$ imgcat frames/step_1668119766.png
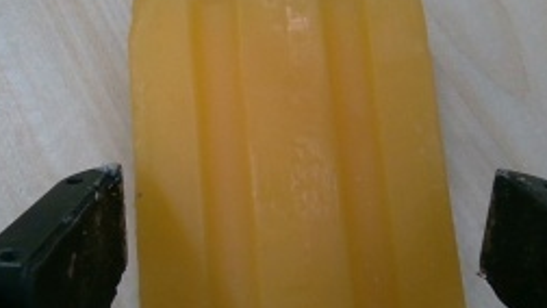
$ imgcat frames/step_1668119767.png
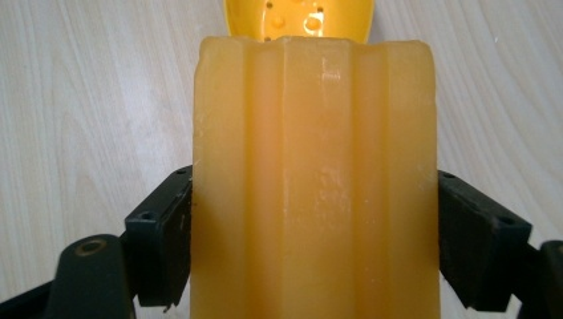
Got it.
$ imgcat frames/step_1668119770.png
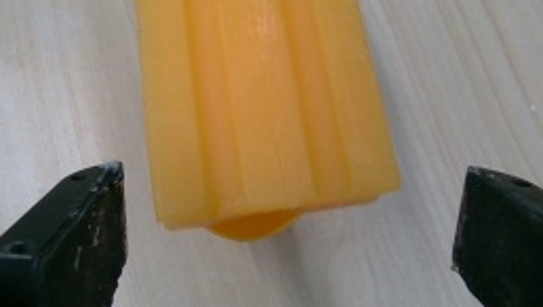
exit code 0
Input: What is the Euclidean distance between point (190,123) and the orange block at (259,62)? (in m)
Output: 0.028 m
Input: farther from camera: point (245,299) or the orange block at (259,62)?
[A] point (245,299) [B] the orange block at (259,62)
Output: A
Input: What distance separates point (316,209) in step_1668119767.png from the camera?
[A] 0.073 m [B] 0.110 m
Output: A
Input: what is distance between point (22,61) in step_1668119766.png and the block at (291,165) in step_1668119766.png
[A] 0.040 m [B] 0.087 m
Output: B
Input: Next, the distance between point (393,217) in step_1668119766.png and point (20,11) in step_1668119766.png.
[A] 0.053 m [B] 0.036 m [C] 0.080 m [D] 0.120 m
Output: D
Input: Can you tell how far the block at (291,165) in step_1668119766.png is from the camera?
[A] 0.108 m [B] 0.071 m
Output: A
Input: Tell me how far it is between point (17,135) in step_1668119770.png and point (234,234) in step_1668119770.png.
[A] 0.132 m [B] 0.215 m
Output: A
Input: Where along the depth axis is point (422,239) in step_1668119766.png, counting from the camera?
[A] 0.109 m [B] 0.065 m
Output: A
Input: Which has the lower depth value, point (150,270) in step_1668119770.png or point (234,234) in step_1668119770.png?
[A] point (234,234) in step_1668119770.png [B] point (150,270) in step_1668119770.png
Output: A
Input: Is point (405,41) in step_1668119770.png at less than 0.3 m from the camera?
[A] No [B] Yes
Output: B
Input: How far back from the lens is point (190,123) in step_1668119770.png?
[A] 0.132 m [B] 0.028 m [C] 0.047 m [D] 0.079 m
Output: A
